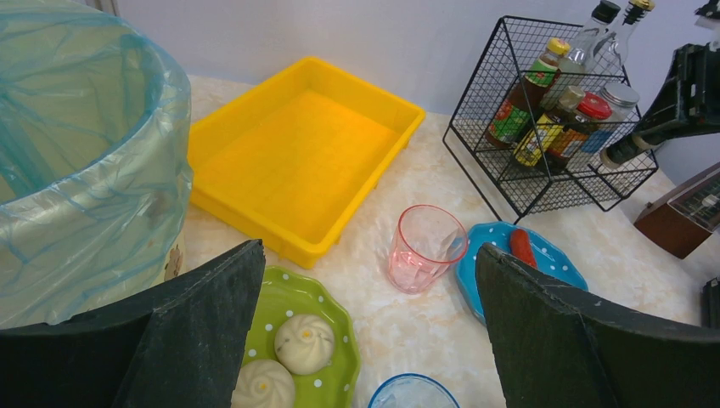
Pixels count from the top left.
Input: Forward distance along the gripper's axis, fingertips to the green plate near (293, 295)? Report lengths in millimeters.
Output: 106 mm more.
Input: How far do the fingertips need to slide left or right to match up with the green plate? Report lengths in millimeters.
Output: 82 mm left, approximately.
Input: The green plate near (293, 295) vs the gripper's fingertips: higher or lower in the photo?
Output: In the photo, the green plate near (293, 295) appears lower than the gripper's fingertips.
